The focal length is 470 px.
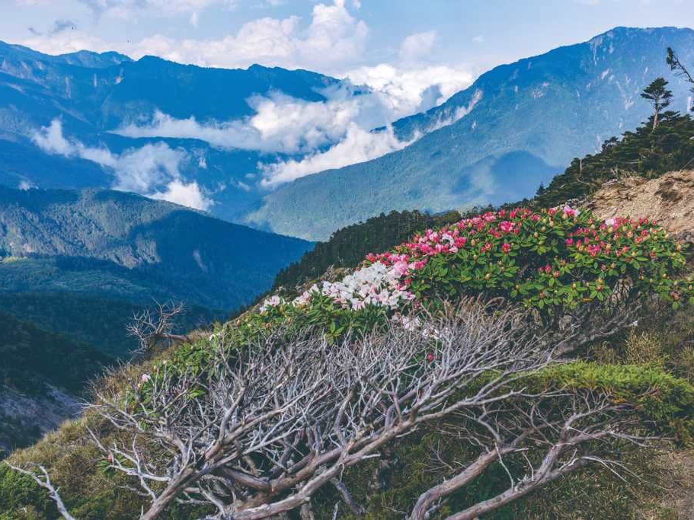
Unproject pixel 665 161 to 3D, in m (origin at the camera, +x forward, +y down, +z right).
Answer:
(18.41, -3.89, 12.63)

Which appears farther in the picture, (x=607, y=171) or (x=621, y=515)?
(x=607, y=171)

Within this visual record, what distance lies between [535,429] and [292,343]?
11.8 ft

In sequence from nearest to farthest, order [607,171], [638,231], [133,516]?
[133,516]
[638,231]
[607,171]

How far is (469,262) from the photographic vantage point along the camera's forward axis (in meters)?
8.06

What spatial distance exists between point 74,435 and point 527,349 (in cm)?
1138

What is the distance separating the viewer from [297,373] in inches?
234

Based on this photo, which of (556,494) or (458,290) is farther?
(458,290)

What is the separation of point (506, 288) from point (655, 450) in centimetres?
311

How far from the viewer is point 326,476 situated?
5.22 metres

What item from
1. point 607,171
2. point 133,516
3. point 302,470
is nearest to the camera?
point 302,470

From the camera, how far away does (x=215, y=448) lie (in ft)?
16.2

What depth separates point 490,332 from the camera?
703 centimetres

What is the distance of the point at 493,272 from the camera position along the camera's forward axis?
7.78 meters

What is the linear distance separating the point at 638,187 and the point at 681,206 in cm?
303

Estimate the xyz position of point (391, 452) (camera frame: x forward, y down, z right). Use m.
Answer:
(6.80, 2.79, 0.64)

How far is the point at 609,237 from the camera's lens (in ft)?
28.1

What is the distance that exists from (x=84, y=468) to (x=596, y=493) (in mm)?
8992

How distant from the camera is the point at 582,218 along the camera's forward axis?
29.1ft

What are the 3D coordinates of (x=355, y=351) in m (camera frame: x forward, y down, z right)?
(7.29, 1.42, 0.13)

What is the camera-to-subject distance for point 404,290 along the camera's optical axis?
26.6ft

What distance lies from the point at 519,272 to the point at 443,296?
1.51m

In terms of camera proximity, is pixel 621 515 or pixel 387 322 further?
pixel 387 322
